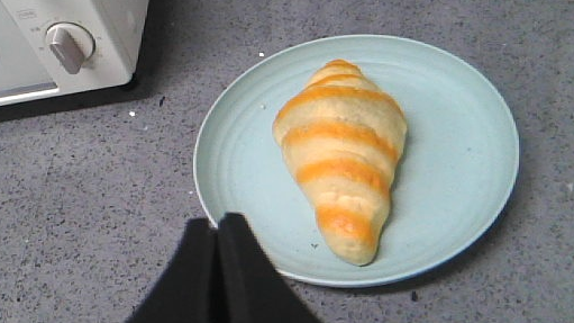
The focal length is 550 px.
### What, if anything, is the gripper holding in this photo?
The gripper doesn't appear to be holding anything.

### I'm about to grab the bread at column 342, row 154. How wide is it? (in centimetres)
7.5 cm.

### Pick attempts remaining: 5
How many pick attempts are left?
5 attempts

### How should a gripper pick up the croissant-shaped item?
Gently, without squeezing hard

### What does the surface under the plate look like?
It is a dark grey, speckled surface like a countertop.

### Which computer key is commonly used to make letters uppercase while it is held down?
The Shift key

